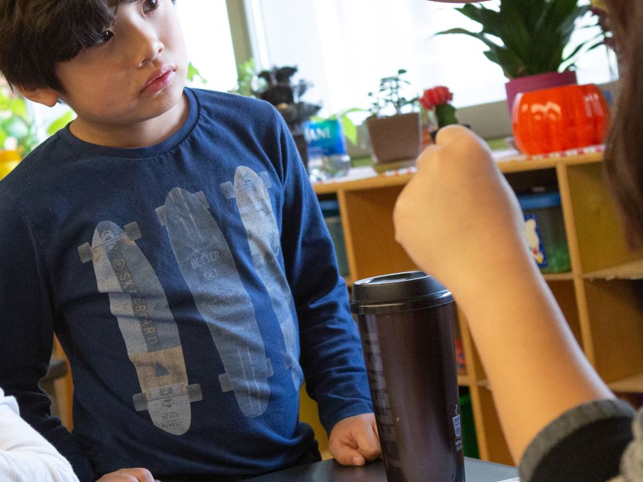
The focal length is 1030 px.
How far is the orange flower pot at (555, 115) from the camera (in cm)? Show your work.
Opposite edges: (512, 128), (609, 112)
Physical size ≈ 20.2 cm
Size in pixels = √((609 − 512)² + (128 − 112)²) = 98 px
Depth = focal length × physical size ÷ size in pixels = 1030 × 20.2 ÷ 98 = 212.3 cm
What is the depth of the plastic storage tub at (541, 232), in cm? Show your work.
Opposite edges: (537, 191), (552, 272)
Physical size ≈ 17.5 cm
Size in pixels = √((552 − 537)² + (272 − 191)²) = 82 px
Depth = focal length × physical size ÷ size in pixels = 1030 × 17.5 ÷ 82 = 219.8 cm
